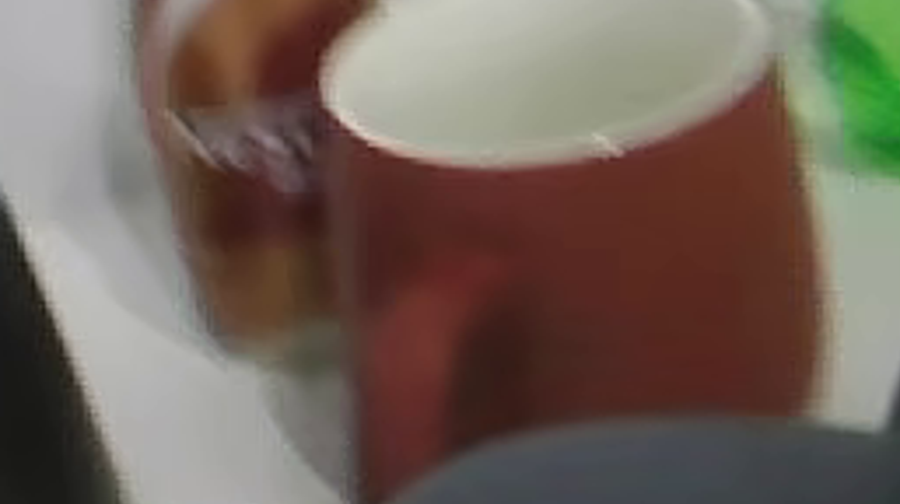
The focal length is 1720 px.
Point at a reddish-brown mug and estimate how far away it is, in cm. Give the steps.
Pixel: (569, 169)
Edge pixels: (338, 256), (803, 172)
Size in the image = sqrt((803 - 338)**2 + (256 - 172)**2) = 473 px
Physical size ~ 8.0 cm
Depth = focal length * physical size / size in the image = 1720 * 8.0 / 473 = 29.1 cm
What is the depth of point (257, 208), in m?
0.359
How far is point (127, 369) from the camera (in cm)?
39.2
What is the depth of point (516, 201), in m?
0.270
